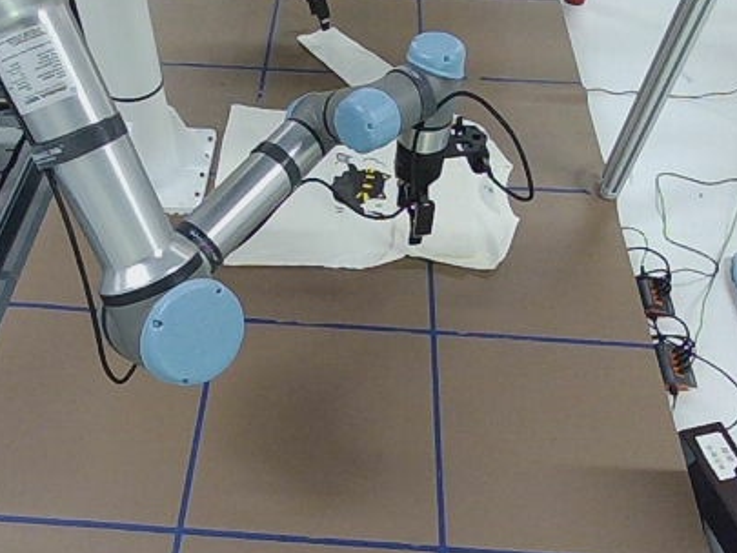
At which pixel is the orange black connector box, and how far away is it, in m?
(657, 297), 1.377 m
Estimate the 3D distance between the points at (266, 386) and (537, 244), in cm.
63.7
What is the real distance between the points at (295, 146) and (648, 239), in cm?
97.5
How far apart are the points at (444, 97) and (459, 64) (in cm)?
4.3
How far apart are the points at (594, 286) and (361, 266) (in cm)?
45.1
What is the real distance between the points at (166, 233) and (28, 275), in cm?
73.3
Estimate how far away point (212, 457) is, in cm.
109.1
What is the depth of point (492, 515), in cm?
103.5
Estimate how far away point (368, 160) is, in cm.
149.9
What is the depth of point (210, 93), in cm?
164.6
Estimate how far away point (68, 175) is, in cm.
64.2
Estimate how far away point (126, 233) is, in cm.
66.8
